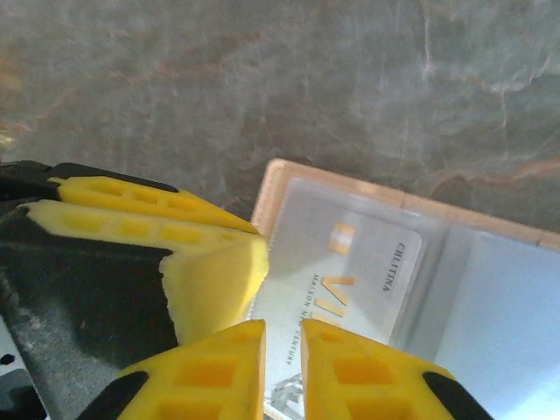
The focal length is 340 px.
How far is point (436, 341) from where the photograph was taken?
0.375ft

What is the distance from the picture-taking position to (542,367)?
0.100 metres

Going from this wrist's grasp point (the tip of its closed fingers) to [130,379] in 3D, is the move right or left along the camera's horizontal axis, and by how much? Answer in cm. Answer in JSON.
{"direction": "left", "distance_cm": 2.8}

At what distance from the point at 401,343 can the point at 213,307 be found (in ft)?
0.232

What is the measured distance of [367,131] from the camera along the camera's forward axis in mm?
138

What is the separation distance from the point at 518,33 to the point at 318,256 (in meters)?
0.105

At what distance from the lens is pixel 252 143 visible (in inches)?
6.49

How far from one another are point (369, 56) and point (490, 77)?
4.6cm

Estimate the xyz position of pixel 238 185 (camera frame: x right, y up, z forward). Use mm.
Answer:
(-22, 10, 167)

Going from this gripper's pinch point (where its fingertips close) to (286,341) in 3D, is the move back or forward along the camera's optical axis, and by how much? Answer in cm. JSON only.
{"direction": "forward", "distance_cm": 4.8}

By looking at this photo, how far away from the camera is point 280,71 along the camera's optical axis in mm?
161

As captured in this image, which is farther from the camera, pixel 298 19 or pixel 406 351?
pixel 298 19

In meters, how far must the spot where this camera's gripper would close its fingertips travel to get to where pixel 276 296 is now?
0.052

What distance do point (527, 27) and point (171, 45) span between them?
174mm

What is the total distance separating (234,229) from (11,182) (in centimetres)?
6.3

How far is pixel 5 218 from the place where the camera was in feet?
0.243

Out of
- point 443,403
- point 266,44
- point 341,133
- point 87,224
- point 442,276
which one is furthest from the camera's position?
point 266,44

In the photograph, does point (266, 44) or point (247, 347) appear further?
point (266, 44)

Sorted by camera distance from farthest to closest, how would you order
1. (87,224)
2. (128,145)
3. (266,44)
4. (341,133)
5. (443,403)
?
1. (128,145)
2. (266,44)
3. (341,133)
4. (87,224)
5. (443,403)

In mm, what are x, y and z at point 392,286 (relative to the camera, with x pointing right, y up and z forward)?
(39, -29, 123)

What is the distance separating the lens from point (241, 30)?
0.174 metres

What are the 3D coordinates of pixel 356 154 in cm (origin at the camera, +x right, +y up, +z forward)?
(3.0, 2.1, 13.9)

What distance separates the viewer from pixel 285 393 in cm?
14.1

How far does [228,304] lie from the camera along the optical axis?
0.095 meters

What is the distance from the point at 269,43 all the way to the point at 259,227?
0.295 feet

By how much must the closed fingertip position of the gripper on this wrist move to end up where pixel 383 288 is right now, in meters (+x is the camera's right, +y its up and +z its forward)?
(0.036, 0.006, 0.031)

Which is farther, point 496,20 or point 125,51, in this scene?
point 125,51
